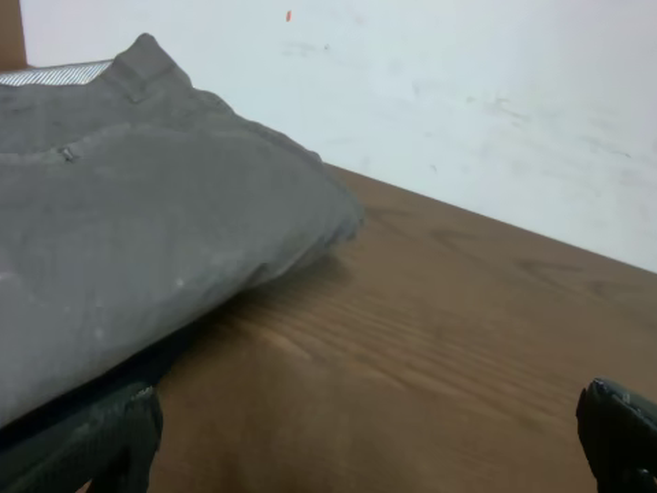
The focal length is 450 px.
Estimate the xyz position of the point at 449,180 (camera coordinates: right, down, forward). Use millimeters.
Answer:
(164, -89, 587)

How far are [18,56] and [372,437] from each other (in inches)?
27.10

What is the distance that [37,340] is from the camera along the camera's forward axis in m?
0.186

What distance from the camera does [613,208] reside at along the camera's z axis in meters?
0.551

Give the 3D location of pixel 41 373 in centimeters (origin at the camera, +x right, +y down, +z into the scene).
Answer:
(-11.2, 5.0, 18.5)

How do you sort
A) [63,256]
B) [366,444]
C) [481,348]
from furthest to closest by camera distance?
[481,348]
[366,444]
[63,256]

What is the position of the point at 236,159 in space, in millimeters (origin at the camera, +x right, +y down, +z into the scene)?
(-57, -54, 284)

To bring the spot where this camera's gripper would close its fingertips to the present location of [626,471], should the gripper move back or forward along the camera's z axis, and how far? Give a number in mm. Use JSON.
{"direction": "back", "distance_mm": 20}

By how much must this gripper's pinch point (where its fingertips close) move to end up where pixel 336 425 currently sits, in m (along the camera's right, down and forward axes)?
(-0.003, 0.080, 0.188)

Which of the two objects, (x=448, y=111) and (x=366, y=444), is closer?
(x=366, y=444)

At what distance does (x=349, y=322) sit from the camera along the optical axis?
365 millimetres

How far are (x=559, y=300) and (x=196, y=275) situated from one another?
40.0cm

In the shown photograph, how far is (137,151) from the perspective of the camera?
0.901 feet

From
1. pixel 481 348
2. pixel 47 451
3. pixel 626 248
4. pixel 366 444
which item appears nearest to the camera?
pixel 47 451

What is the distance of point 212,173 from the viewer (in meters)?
0.269

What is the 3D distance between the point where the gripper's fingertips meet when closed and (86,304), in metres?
0.152

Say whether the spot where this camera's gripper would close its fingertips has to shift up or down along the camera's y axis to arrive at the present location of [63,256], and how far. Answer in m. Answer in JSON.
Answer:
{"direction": "up", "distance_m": 0.029}

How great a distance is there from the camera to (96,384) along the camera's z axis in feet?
0.823

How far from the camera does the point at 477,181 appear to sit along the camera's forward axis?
22.78 inches

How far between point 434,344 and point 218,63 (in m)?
0.450

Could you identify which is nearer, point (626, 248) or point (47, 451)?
point (47, 451)

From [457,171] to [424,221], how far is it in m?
0.092

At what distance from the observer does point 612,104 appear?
494mm

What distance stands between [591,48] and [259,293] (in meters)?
0.452

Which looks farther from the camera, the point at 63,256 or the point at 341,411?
the point at 341,411

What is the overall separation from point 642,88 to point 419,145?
0.267 meters

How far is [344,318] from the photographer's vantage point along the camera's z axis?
1.208 ft
